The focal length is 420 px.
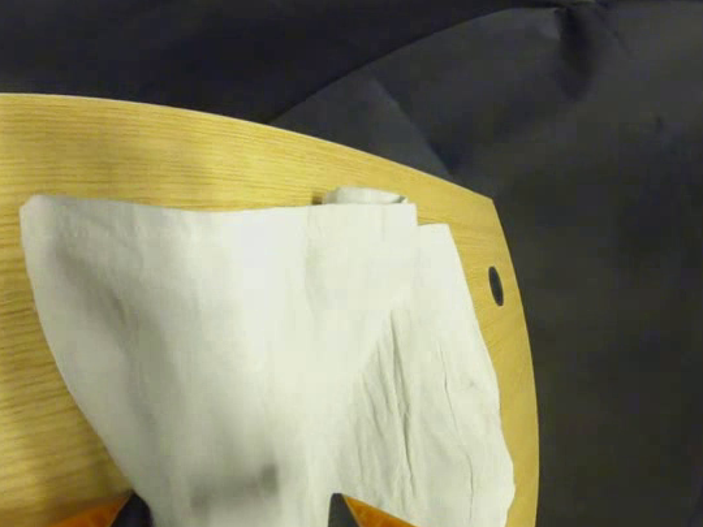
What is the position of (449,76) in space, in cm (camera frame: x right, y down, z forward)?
(17.0, -33.2, 58.3)

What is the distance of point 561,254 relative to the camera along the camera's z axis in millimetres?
661

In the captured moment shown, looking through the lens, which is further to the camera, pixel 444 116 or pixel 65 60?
pixel 444 116

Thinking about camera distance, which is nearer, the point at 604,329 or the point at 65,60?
the point at 65,60

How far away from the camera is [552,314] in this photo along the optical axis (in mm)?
679

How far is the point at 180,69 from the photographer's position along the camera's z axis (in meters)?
0.473

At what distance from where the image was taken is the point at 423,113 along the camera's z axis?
2.098 feet

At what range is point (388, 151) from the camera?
0.688 meters

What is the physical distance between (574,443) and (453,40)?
0.777 meters

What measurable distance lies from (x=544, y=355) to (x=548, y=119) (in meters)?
0.454

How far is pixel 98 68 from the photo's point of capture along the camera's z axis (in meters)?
0.420

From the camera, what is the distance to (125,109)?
0.166 meters

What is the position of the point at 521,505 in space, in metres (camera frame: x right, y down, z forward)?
(0.332, 0.445, 0.575)

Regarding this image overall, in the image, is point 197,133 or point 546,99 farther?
point 546,99

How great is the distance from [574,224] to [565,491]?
1.856ft

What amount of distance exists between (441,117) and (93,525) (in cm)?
70.6

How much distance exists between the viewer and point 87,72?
0.419 metres

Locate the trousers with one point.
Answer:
[244, 372]
